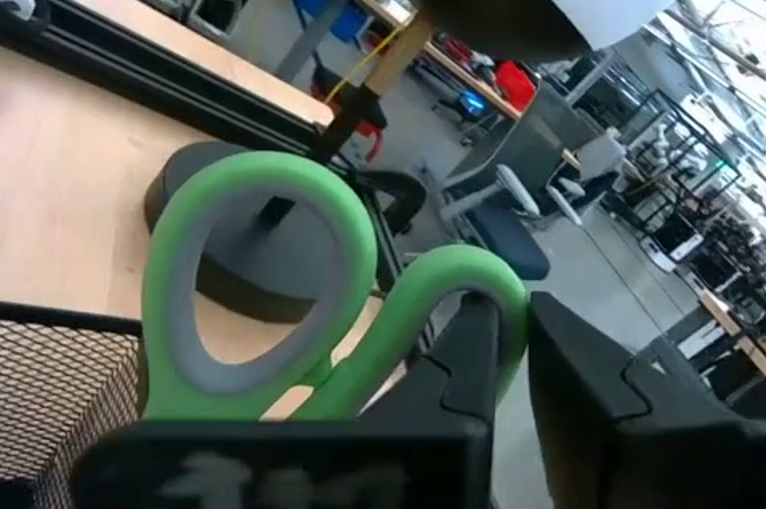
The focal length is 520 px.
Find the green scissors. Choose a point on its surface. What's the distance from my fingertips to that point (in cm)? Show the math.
Where the fingertips would meet: pixel (508, 311), depth ≈ 10.9 cm
Green scissors: pixel (202, 388), depth ≈ 9.4 cm
Forward = object depth - fingertip depth = 9.4 - 10.9 = -1.5 cm
Right of the fingertips ≈ -5.7 cm
Down from the fingertips ≈ 1.2 cm
Straight-line distance = √(forward² + right² + down²) = √((-1.5)² + (-5.7)² + 1.2²) = 6.0 cm
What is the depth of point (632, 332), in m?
3.920
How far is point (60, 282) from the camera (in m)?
0.252
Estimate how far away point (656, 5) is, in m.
0.273
